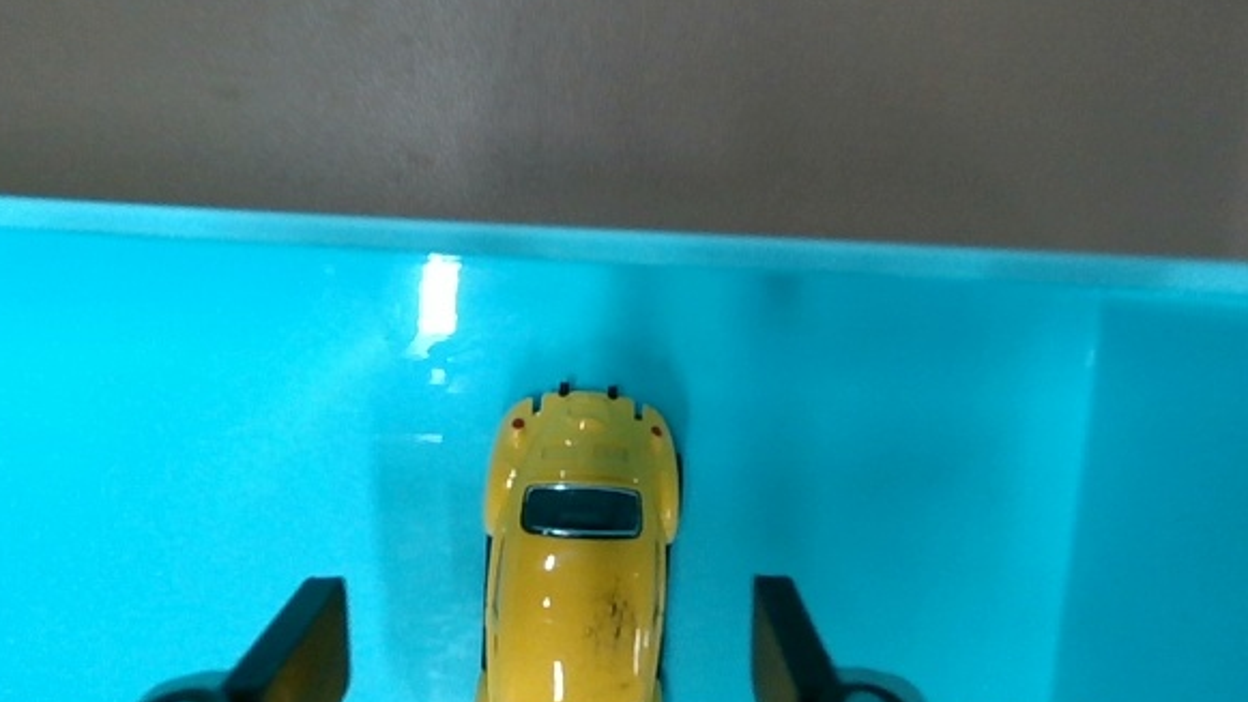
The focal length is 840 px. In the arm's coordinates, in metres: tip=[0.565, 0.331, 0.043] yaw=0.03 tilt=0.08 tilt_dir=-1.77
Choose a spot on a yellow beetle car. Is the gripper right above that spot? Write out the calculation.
Yellow beetle car: pixel (576, 615)
Going straight down, the gripper lands at: (549, 605)
Offset right in the image ~ 0.006 m
Offset up in the image ~ 0.000 m
Image right, in the arm's axes = (cos(yaw), sin(yaw)) = (cos(0.03), sin(0.03)) = (1.000, 0.030)
Image up, in the arm's axes = (-sin(yaw), cos(yaw)) = (-0.030, 1.000)
Move = offset right * image right + offset up * image up = 0.006 * (1.000, 0.030) + 0.000 * (-0.030, 1.000) = (0.006, 0.000) m
New position = tip + move = (0.565, 0.331) + (0.006, 0.000) = (0.571, 0.331) m
Distance to move = sqrt(0.006**2 + 0.000**2) = 0.006 m
Lined up (within 0.02 m)? 0.006 < 0.02, so yes
